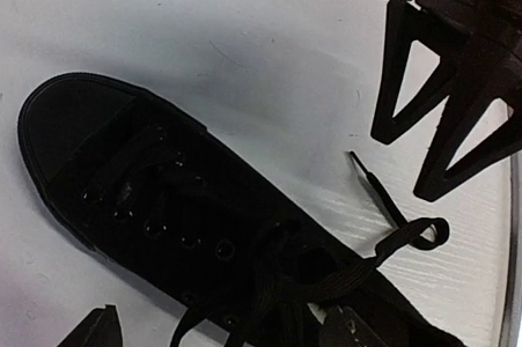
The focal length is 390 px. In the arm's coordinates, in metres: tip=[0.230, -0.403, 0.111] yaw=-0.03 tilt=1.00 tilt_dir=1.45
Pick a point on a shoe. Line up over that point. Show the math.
Shoe: at (132, 174)
Spot straight below the gripper: (197, 333)
Gap right in the picture ≈ -0.035 m
Gap up in the picture ≈ 0.067 m
Picture right, in the arm's axes = (cos(yaw), sin(yaw)) = (cos(-0.03), sin(-0.03)) = (1.000, -0.030)
Picture up, in the arm's axes = (-sin(yaw), cos(yaw)) = (0.030, 1.000)
Move = gap right × picture right + gap up × picture up = -0.035 × (1.000, -0.030) + 0.067 × (0.030, 1.000) = (-0.033, 0.068) m
Goal = tip + move = (0.230, -0.403) + (-0.033, 0.068) = (0.197, -0.335) m
Distance to move = √((-0.033)² + 0.068²) = 0.076 m
Lined up before the move (within 0.02 m)? 0.076 ≥ 0.02, so no
